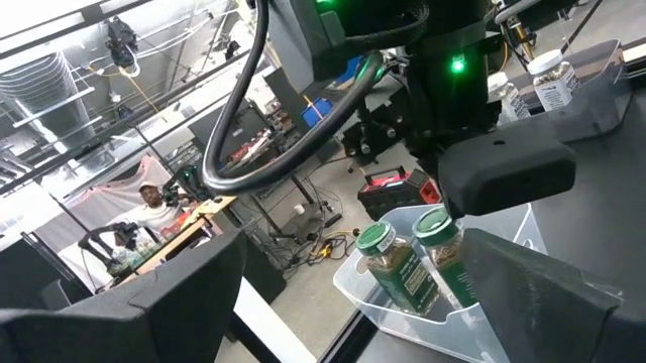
Input: Measure the gap from the fingertips to the green-lidded jar seen at 394,262. Use m. Round it.
Output: 0.25
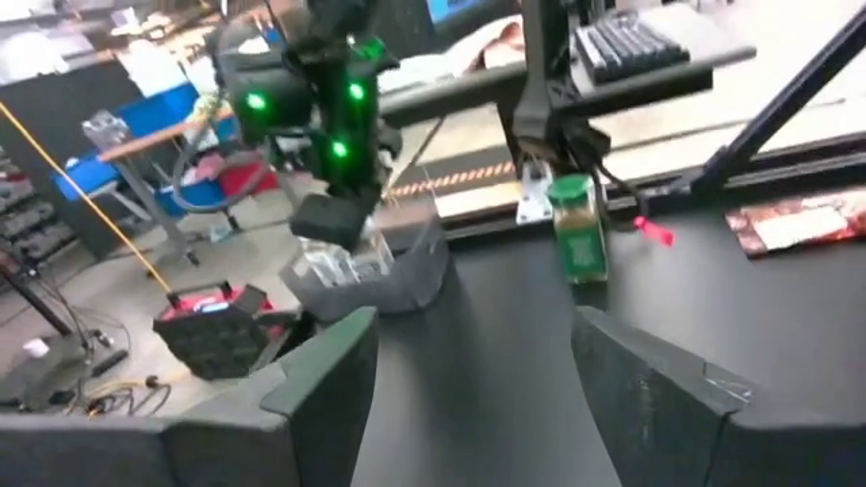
Input: Measure the gap from the fingertips to the green-lidded jar seen at 573,198. Use m. Round it.
Output: 0.33
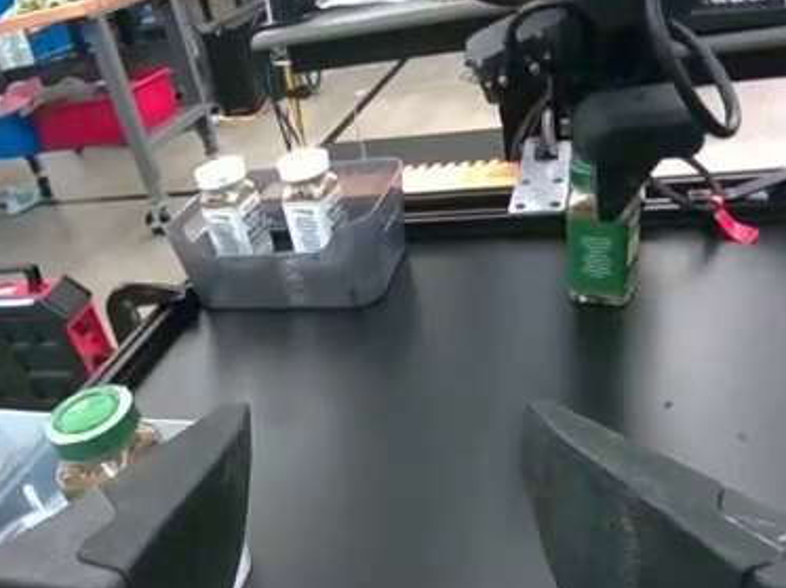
Input: Measure the gap from the fingertips to the green-lidded jar seen at 97,430. Use m. Round it.
Output: 0.24
